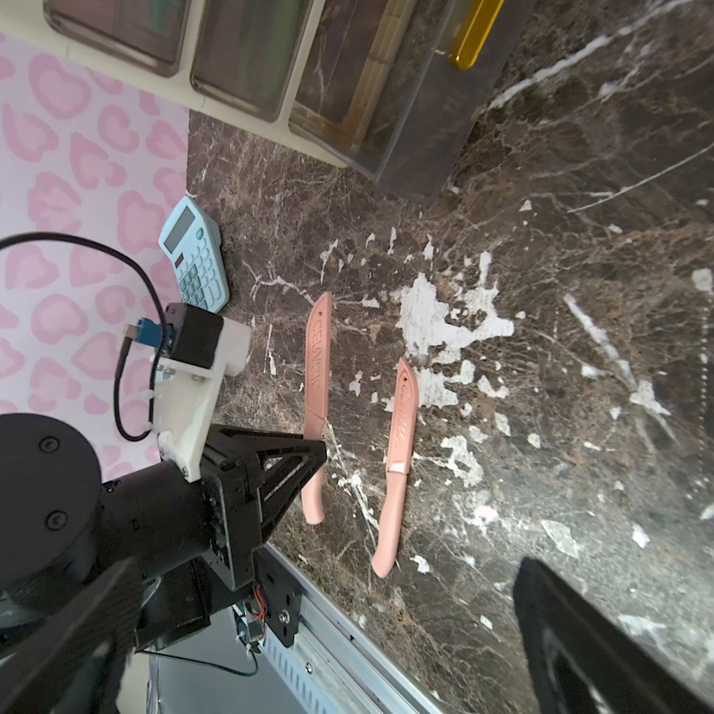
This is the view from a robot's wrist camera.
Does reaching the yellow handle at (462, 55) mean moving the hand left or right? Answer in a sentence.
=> Relative to the end effector, the yellow handle at (462, 55) falls on the right.
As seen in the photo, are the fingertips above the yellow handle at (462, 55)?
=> No.
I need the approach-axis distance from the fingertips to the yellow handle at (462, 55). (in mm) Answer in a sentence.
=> The forward distance from the fingertips along the gripper's axis to the yellow handle at (462, 55) is 197 millimetres.
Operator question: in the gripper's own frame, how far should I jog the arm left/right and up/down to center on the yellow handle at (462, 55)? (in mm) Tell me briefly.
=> Move 71 millimetres right and 128 millimetres up.
